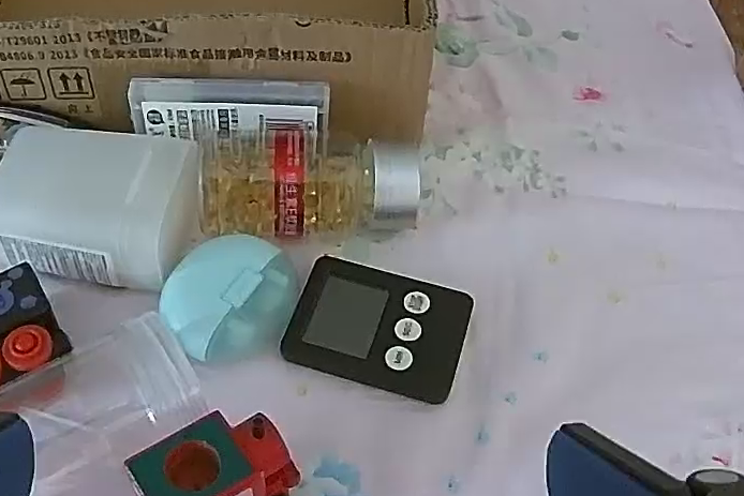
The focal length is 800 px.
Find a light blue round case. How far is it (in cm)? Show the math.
Location: (229, 299)
Edges: (158, 312), (299, 284)
Apparent size = sqrt((299 - 158)^2 + (312 - 284)^2) = 144 px
Physical size: about 5.7 cm
Depth = focal length * physical size / apparent size = 800 * 5.7 / 144 = 31.7 cm
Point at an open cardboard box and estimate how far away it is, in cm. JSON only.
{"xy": [170, 53], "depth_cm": 33.7}
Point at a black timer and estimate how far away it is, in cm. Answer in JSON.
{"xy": [376, 328], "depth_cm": 31.5}
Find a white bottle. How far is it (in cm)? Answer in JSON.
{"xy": [90, 208], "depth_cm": 31.2}
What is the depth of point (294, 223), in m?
0.330
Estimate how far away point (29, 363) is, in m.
0.280
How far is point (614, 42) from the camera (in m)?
0.451
